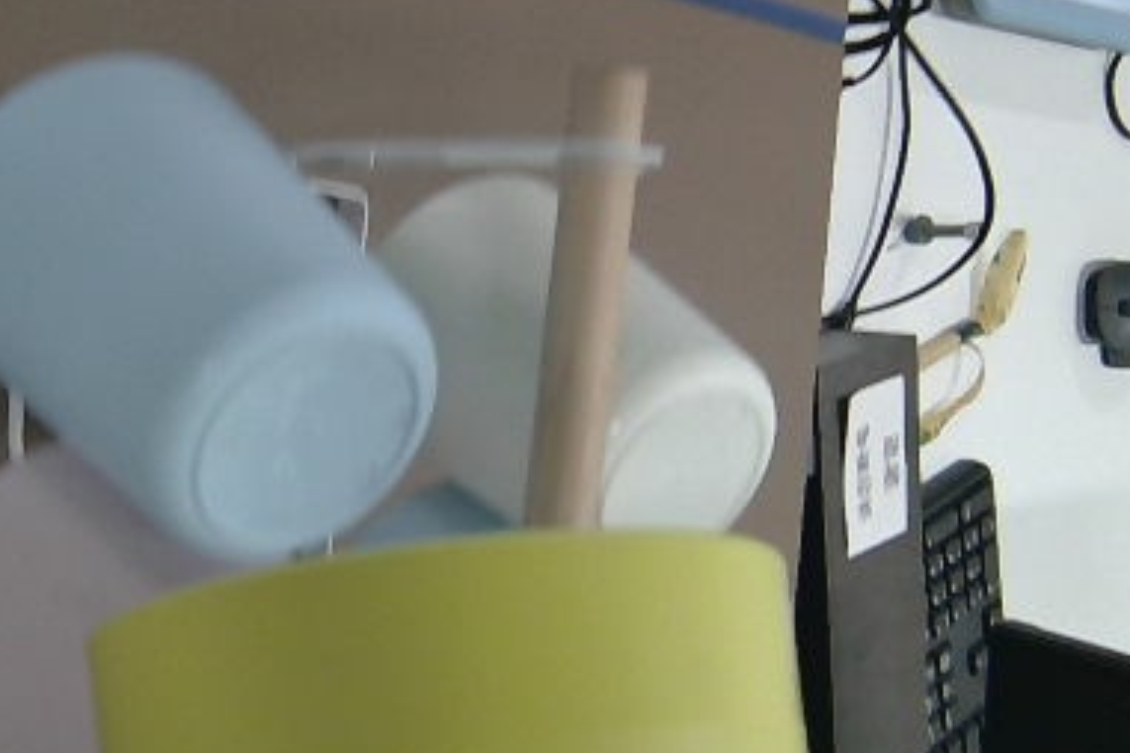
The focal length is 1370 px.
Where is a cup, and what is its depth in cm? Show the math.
Position in the image: (134, 262)
Edge pixels: (57, 431), (305, 184)
Span in pixels = sqrt((305 - 57)^2 + (431 - 184)^2) = 350 px
Real span ≈ 6.3 cm
Depth = focal length * real span / span in pixels = 1370 * 6.3 / 350 = 24.7 cm
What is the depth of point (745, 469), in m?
0.300
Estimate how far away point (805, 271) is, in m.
0.557
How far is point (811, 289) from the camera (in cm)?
55.9
